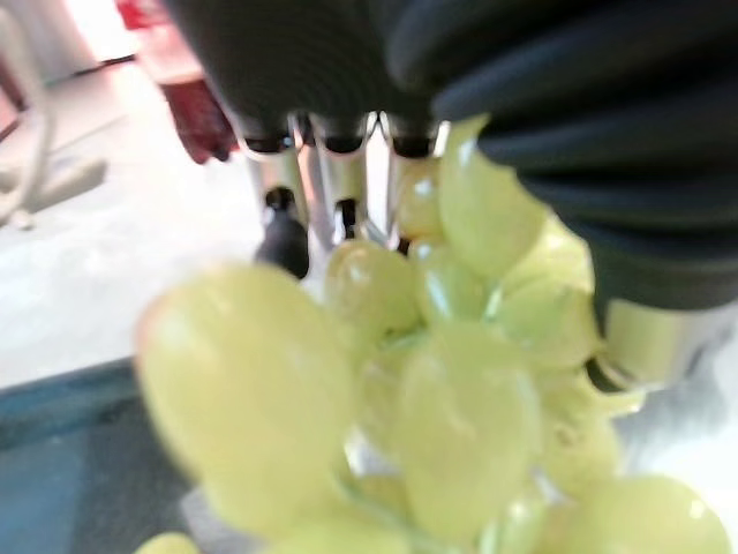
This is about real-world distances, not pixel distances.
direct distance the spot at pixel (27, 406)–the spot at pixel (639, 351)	25.4 centimetres
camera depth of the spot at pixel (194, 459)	6.3 centimetres
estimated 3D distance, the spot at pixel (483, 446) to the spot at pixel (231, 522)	4.7 centimetres
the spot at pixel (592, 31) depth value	3.9 centimetres
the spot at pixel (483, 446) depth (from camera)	6.5 centimetres
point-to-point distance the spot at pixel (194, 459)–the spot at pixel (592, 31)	8.4 centimetres
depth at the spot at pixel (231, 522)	6.3 centimetres
